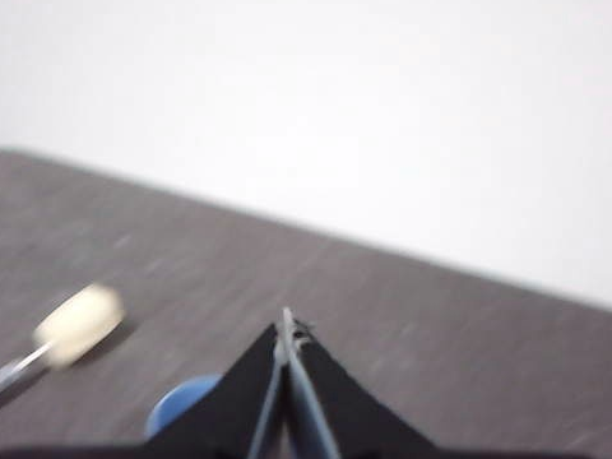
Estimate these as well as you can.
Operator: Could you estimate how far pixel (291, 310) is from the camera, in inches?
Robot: The depth of pixel (291, 310) is 27.6 inches.
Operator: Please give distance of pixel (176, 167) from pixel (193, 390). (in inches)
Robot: Pixel (176, 167) and pixel (193, 390) sit about 23.0 inches from each other.
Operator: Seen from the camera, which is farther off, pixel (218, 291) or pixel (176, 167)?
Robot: Comparing how far pixel (218, 291) and pixel (176, 167) are from the camera, the farther is pixel (176, 167).
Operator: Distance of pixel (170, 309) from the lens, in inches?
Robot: Pixel (170, 309) is at a depth of 26.7 inches.
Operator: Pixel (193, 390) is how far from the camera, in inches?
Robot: The distance from the camera to pixel (193, 390) comes out to 16.5 inches.
